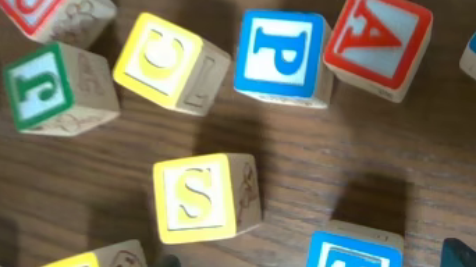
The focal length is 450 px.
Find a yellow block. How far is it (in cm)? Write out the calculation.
Location: (194, 180)
Edges: (188, 157), (199, 241)
Apparent size = √((199 − 188)² + (241 − 157)²) = 85 px
Physical size ≈ 3.0 cm
Depth = focal length × physical size ÷ apparent size = 450 × 3.0 ÷ 85 = 15.9 cm
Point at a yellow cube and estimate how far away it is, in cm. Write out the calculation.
Location: (171, 67)
Edges: (127, 44), (217, 90)
Apparent size = √((217 − 127)² + (90 − 44)²) = 101 px
Physical size ≈ 3.9 cm
Depth = focal length × physical size ÷ apparent size = 450 × 3.9 ÷ 101 = 17.4 cm
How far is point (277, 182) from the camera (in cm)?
18.7
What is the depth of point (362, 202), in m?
0.178
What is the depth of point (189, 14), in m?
0.204
